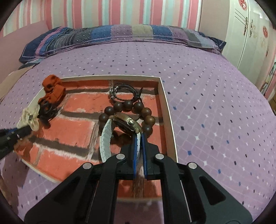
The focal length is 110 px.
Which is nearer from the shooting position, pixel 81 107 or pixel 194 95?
pixel 81 107

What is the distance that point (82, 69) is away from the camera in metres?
0.340

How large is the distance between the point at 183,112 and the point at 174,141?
0.103 m

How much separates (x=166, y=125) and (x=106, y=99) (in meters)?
0.137

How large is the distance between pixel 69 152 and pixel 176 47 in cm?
81.5

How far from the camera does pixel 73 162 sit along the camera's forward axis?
0.129 meters

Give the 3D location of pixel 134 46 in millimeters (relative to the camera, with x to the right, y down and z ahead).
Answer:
(-19, -396, 579)

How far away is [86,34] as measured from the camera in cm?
62.3

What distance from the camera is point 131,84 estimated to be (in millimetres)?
252

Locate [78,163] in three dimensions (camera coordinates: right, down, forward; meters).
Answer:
(-0.090, 0.082, 0.129)

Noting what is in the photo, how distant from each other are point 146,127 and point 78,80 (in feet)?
0.712

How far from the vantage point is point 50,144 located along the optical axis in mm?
142

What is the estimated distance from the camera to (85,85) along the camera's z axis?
25.4 centimetres

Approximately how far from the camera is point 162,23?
1.034 m

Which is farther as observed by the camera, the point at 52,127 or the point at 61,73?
the point at 61,73

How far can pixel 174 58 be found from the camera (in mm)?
441

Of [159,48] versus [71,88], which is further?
[159,48]

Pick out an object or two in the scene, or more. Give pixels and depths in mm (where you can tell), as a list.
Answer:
- watch (127, 123): 125 mm
- bed (215, 82): 315 mm
- brown bead bracelet (128, 110)
- striped pillow (120, 34): 646 mm
- thin dark cord bracelet (124, 91)
